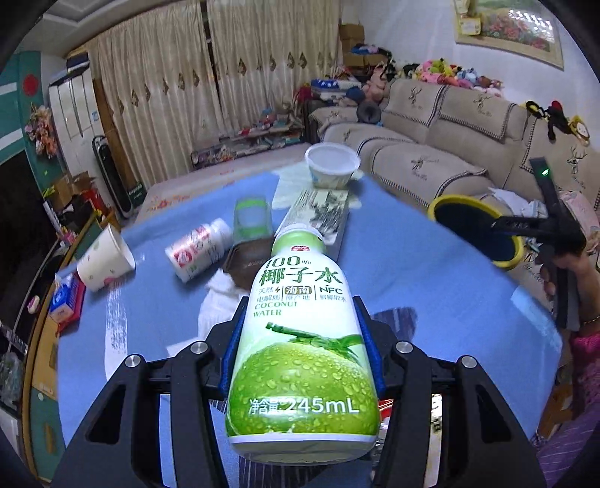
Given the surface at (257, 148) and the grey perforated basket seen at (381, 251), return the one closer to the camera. I can't answer that: there isn't a grey perforated basket in the photo.
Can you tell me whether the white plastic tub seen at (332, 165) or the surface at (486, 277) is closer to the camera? The surface at (486, 277).
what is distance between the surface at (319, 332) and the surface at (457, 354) Approximately 6.9in.
